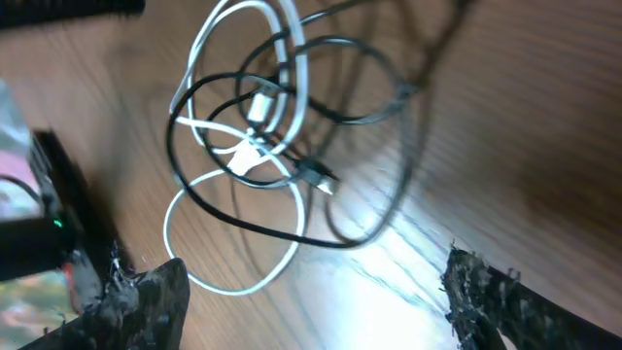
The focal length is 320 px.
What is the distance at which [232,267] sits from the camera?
0.218 meters

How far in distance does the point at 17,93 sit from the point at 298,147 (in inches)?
25.60

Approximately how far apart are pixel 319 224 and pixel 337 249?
0.017 m

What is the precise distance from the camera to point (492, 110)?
121mm

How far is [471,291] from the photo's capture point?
0.277ft

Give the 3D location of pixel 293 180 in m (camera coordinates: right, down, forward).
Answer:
(-0.009, 0.004, 0.181)

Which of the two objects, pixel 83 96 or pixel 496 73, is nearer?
pixel 496 73

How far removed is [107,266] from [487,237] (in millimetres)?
337

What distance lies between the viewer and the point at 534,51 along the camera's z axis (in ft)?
0.369

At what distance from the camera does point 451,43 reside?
0.423 feet

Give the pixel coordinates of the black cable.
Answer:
(254, 226)

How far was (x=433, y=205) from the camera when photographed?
0.447ft

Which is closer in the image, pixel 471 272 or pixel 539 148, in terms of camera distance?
pixel 471 272

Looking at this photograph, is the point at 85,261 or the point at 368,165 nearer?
the point at 368,165

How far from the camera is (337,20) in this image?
160mm

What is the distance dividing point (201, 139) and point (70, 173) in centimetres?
28.2

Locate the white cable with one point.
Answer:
[234,292]

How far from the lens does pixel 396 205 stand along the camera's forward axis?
0.146 m

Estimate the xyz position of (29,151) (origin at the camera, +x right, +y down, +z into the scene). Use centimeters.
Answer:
(-40.1, -3.2, 45.0)
